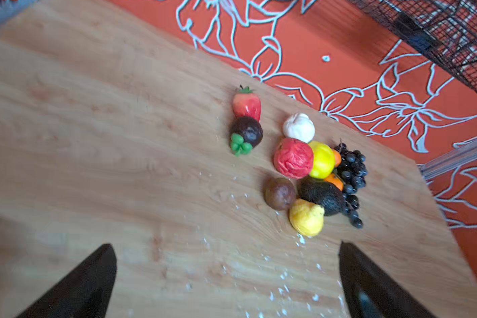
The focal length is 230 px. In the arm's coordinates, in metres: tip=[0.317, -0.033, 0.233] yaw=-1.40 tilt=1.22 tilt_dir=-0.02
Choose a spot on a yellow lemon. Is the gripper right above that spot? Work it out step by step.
Yellow lemon: pixel (304, 215)
Going straight down, the gripper lands at: (131, 306)
Offset right in the picture ≈ 0.240 m
Offset up in the picture ≈ 0.116 m
Picture right, in the arm's axes = (cos(yaw), sin(yaw)) = (cos(-1.40), sin(-1.40)) = (0.170, -0.985)
Picture up, in the arm's axes = (-sin(yaw), cos(yaw)) = (0.985, 0.170)
Move = offset right · picture right + offset up · picture up = 0.240 · (0.170, -0.985) + 0.116 · (0.985, 0.170) = (0.155, -0.217) m
Goal = tip + move = (0.317, -0.033) + (0.155, -0.217) = (0.472, -0.250) m
Length of the move = √(0.155² + (-0.217)²) = 0.267 m
Lined up (within 0.02 m)? 0.267 ≥ 0.02, so no
